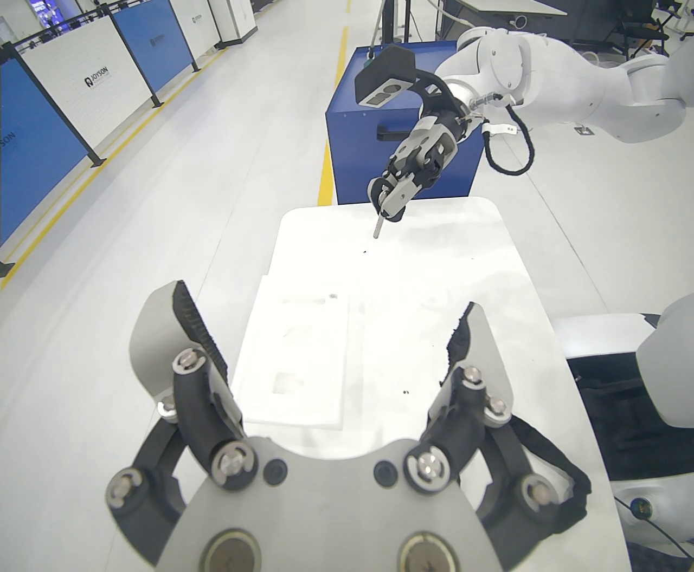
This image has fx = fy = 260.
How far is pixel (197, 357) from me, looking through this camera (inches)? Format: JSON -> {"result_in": 3.4}
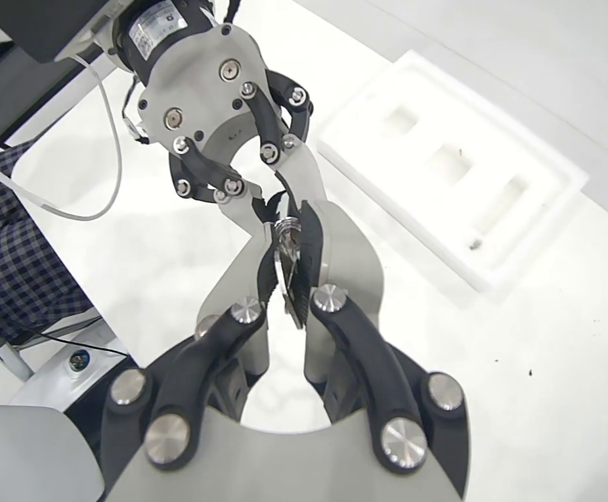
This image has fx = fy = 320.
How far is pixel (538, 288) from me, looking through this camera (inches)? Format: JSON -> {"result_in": 16.2}
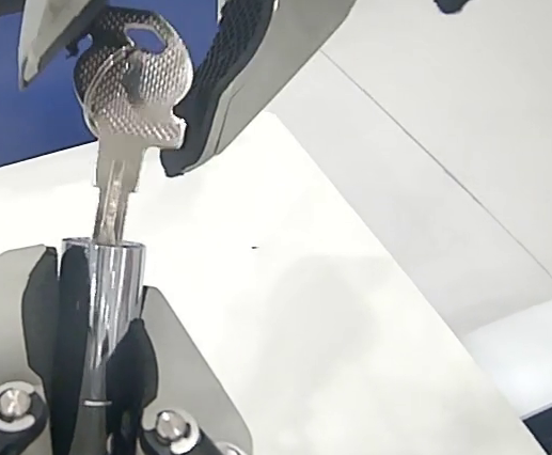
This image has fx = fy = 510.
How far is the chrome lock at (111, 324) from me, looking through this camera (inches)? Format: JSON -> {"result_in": 4.0}
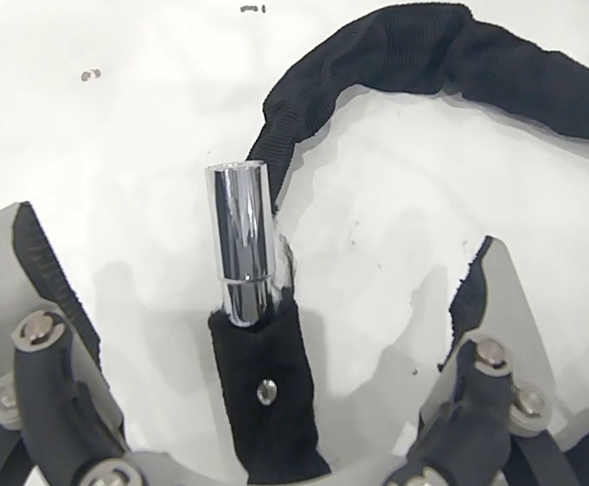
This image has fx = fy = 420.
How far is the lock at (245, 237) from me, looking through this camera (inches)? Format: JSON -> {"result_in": 4.6}
